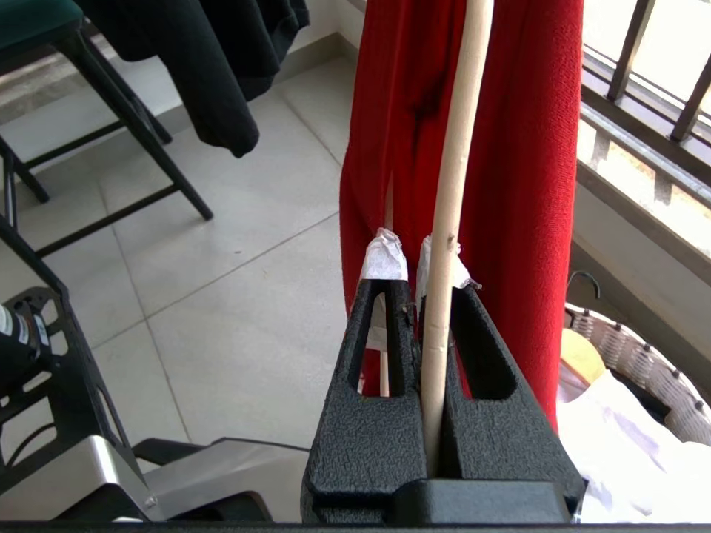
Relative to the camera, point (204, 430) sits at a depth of 946mm.
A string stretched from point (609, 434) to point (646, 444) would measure 34mm.
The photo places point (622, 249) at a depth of 819mm.
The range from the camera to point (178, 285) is 1158mm.
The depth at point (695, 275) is 693mm.
